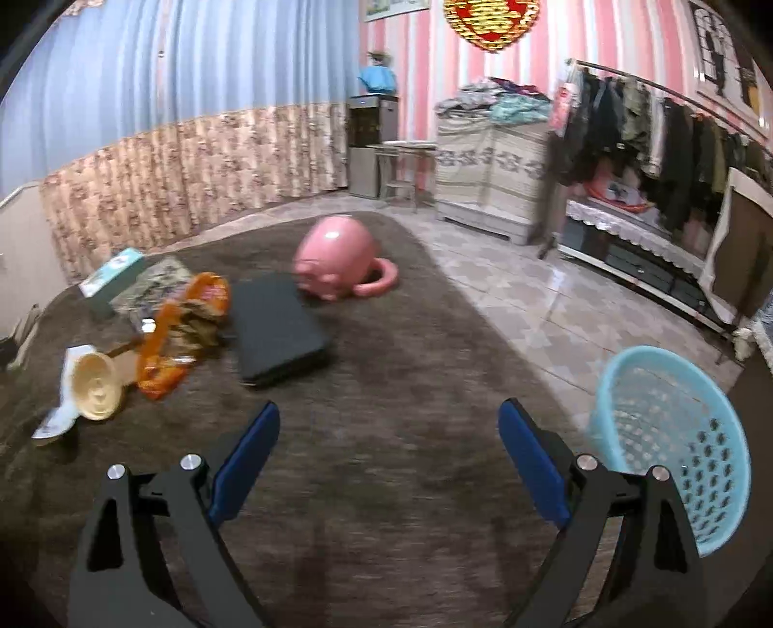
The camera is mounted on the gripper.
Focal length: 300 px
1. If the image were mirrored left to right before planning, on which side, left or right, would the light blue plastic basket located at (629, 423) appear?
Left
2. Would nudging the camera rightward bring the light blue plastic basket located at (629, 423) closer to the middle of the view?
Yes
